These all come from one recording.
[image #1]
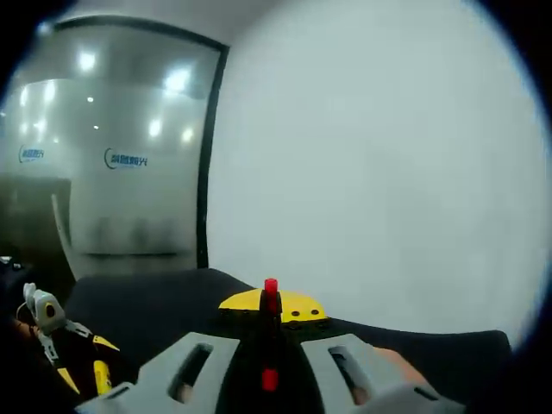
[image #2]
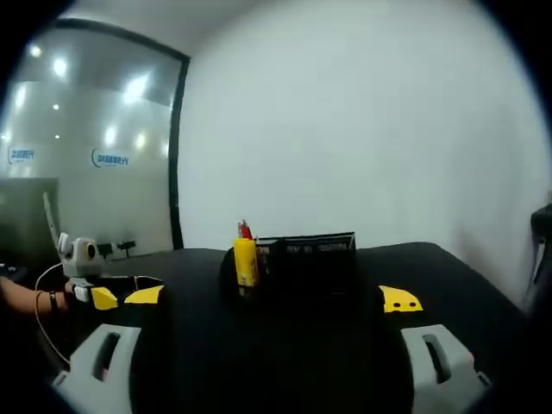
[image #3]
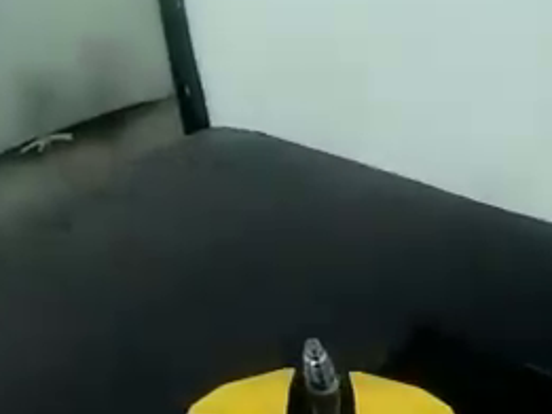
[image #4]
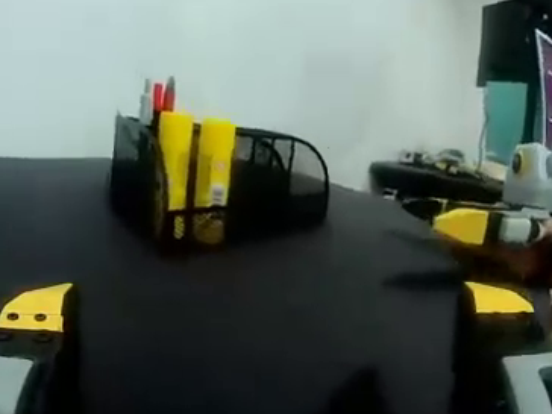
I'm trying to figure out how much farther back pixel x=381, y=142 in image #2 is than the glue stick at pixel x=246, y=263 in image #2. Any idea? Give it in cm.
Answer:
22.6
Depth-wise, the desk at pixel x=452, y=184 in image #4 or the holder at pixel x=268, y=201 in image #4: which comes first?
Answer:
holder
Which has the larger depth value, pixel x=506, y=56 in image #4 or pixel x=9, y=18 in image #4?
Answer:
pixel x=506, y=56 in image #4
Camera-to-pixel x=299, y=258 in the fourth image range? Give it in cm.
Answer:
28.8
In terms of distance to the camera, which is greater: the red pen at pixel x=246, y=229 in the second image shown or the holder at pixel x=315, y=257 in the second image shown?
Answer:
red pen
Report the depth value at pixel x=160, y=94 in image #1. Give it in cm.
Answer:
73.4
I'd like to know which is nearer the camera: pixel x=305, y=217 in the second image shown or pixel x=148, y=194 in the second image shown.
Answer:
pixel x=305, y=217 in the second image shown
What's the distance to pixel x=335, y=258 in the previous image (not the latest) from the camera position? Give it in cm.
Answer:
41.3
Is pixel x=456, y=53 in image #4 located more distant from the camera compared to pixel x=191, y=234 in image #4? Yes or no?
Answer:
yes
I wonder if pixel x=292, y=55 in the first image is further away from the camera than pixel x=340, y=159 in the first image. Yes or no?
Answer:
yes
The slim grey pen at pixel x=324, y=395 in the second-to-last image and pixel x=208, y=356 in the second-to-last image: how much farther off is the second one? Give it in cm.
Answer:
21.4
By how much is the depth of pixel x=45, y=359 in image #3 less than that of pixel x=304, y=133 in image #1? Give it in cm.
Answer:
17.3
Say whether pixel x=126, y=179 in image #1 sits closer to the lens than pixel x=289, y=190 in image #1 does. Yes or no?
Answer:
no
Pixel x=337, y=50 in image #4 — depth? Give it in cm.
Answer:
91.6
